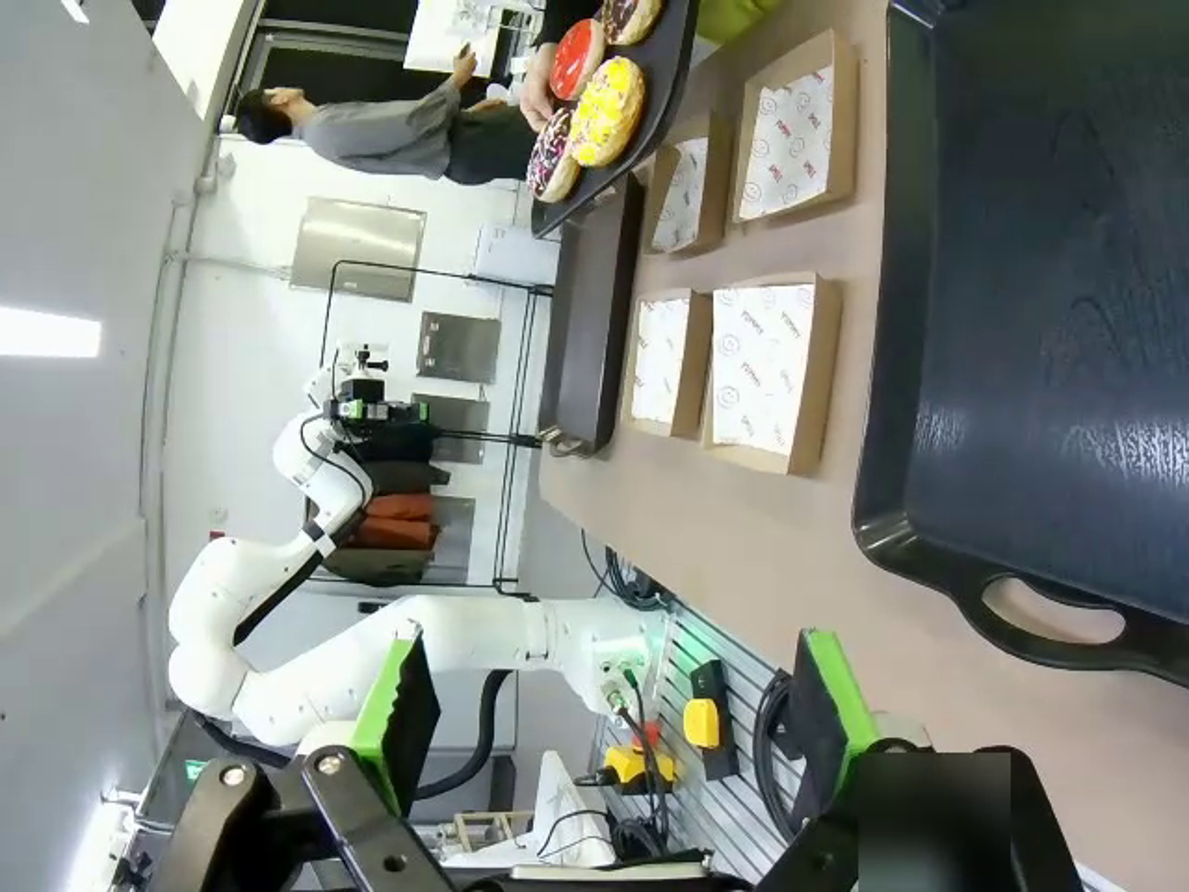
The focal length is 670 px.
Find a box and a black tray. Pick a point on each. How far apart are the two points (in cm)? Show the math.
Box: pixel (773, 348), depth: about 52.0 cm
Black tray: pixel (1026, 446), depth: about 29.6 cm
Offset in the image plane: about 11.4 cm
Depth offset = 52.0 - 29.6 = 22.4 cm
Distance = sqrt(offset in the image plane^2 + depth offset^2) = sqrt(11.4^2 + 22.4^2) = 25.1 cm
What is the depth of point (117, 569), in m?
2.955
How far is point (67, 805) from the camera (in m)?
2.059
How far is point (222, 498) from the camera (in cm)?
381.4
